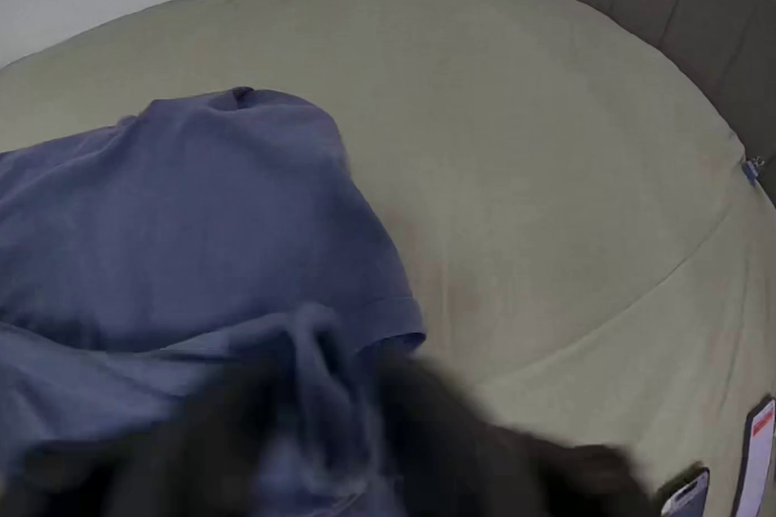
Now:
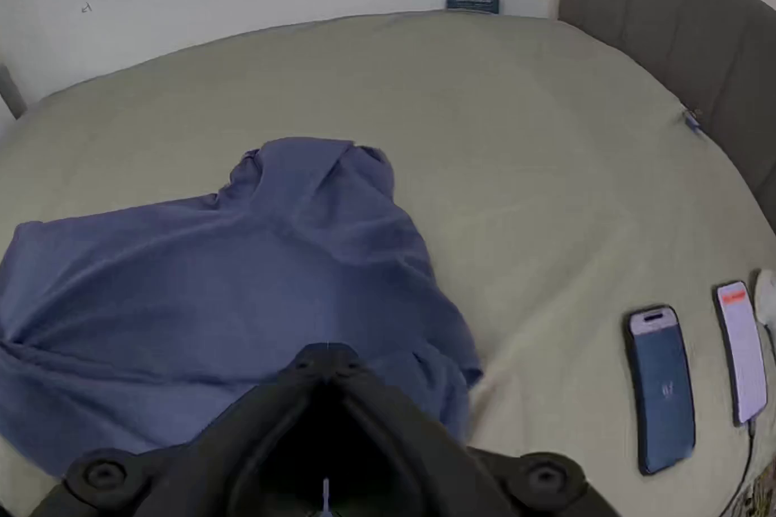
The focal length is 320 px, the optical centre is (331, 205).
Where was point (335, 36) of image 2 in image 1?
[297, 0]
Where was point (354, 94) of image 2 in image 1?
[306, 89]
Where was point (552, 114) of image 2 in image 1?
[606, 146]
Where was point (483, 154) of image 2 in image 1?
[515, 224]
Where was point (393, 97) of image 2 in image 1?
[368, 96]
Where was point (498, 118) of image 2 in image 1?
[535, 149]
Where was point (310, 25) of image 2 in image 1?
out of view
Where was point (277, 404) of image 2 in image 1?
on the gripper
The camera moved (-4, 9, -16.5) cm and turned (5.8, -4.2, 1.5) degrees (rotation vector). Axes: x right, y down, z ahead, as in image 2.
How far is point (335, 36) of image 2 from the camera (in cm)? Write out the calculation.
In image 1: (297, 0)
Lens distortion: too large to triangulate
Estimated depth ≈ 68.7 cm
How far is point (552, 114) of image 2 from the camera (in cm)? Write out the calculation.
In image 1: (606, 146)
Lens distortion: too large to triangulate
Estimated depth ≈ 37.7 cm
